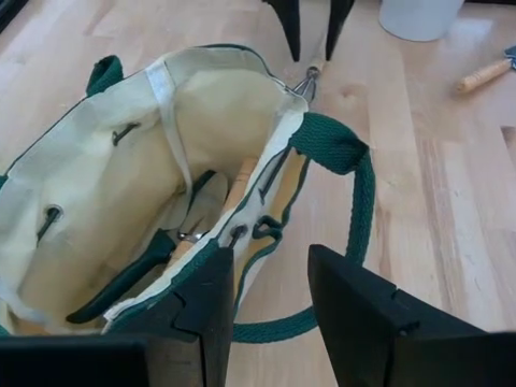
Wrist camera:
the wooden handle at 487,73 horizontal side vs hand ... Right
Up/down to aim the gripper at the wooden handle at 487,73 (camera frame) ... Up
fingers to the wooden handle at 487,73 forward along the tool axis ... 32.7cm
